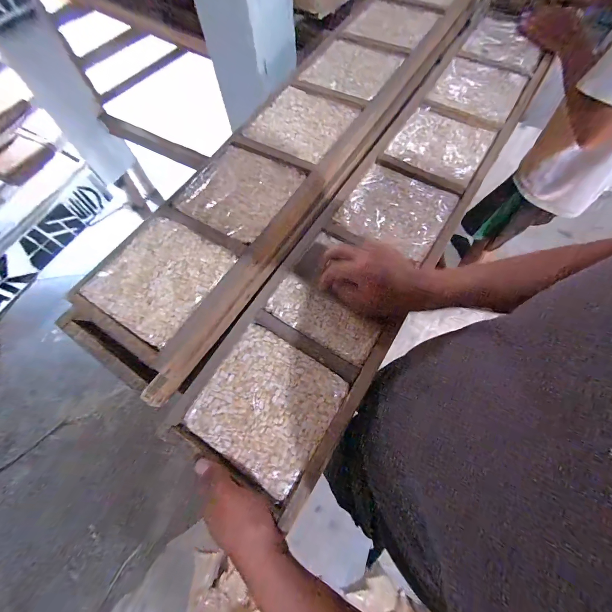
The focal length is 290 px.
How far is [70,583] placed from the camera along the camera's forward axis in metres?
1.172

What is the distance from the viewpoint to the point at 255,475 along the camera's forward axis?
1.206ft

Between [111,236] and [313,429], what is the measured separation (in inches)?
80.89

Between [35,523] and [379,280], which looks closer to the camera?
[379,280]

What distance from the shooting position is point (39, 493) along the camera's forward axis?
1.317 metres

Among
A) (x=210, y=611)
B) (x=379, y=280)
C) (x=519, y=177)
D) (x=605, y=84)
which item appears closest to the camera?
(x=379, y=280)

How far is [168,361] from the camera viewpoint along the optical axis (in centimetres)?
37.2

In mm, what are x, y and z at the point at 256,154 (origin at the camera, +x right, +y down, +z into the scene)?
(-88, -270, 525)

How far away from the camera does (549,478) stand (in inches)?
12.48

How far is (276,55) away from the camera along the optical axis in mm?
632

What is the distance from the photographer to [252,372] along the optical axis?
42.1cm

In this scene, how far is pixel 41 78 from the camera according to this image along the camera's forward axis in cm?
120.9

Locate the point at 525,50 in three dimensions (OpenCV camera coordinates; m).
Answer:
(0.518, -0.602, 0.694)

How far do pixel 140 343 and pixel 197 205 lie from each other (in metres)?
0.247

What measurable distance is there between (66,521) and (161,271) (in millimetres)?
1544

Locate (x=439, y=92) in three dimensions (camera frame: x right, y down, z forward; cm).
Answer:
(29.2, -46.8, 64.4)

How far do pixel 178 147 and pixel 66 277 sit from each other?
1.144 meters

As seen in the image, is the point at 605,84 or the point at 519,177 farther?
the point at 519,177

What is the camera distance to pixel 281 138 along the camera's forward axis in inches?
21.60

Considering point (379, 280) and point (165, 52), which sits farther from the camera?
point (165, 52)

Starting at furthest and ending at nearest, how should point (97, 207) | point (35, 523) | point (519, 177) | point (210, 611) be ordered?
point (97, 207), point (35, 523), point (210, 611), point (519, 177)

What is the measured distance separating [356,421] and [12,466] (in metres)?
1.765

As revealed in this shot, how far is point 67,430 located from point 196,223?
1.546m
